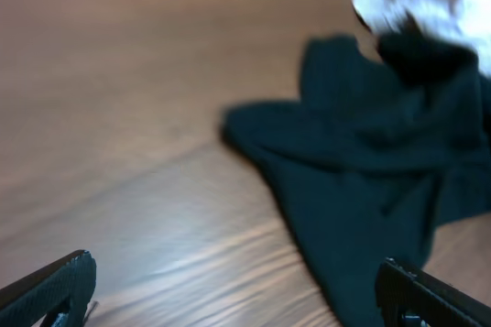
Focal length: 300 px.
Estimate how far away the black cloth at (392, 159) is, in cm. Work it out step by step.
Physical span ~ 26.3 cm
Endpoints: (305, 55), (445, 222)
Span in the image = sqrt((445 - 305)**2 + (222 - 55)**2) = 218 px
Depth = focal length * physical span / span in the image = 300 * 26.3 / 218 = 36.2 cm
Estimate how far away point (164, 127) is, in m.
0.297
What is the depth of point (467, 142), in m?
0.378
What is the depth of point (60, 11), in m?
0.339
